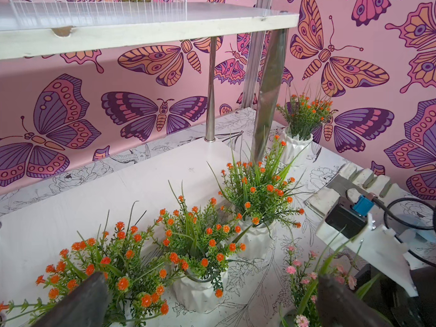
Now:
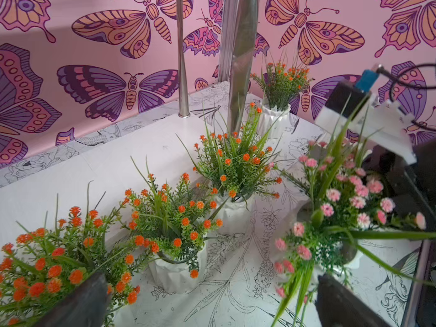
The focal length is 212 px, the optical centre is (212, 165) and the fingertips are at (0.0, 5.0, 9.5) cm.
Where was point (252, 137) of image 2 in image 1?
[276, 167]
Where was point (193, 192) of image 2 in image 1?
[218, 215]
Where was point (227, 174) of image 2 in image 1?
[251, 201]
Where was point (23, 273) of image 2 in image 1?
[72, 276]
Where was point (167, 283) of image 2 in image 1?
[189, 301]
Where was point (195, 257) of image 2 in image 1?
[219, 277]
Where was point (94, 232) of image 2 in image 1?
[133, 246]
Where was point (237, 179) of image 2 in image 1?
[260, 207]
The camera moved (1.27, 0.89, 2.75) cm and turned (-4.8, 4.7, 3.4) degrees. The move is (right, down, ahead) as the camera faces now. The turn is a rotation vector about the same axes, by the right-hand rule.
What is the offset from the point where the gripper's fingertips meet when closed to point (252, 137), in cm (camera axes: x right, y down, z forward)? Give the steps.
Match in image 1: (276, 167)
Lens distortion: small
Without the rotation = (276, 167) rotated by (4.8, -4.7, -3.4) degrees = (257, 146)
Parallax in y = 146 - 137 = 9 px, too small to triangulate
Estimated depth ≈ 32.2 cm
Right of the camera ≈ 6.1 cm
Down from the camera ≈ -3.9 cm
Offset = (right, down, depth) - fingertips = (6.1, -3.9, 32.2) - (0.0, 5.0, 9.5) = (6.1, -8.9, 22.7) cm
Would closing now pinch that exact spot? no
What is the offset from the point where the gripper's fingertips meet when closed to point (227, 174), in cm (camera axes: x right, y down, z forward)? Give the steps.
Match in image 1: (251, 201)
Lens distortion: small
Without the rotation = (251, 201) rotated by (4.8, -4.7, -3.4) degrees = (234, 181)
Parallax in x = 234 - 227 = 7 px, too small to triangulate
Estimated depth ≈ 29.1 cm
Right of the camera = (x - centre x) · depth / focal length = (227 - 212) · 29.1 / 212 = 2.1 cm
Down from the camera = (y - centre y) · depth / focal length = (174 - 165) · 29.1 / 212 = 1.2 cm
Offset = (right, down, depth) - fingertips = (2.1, 1.2, 29.1) - (0.0, 5.0, 9.5) = (2.1, -3.8, 19.6) cm
Would closing now pinch that exact spot? no
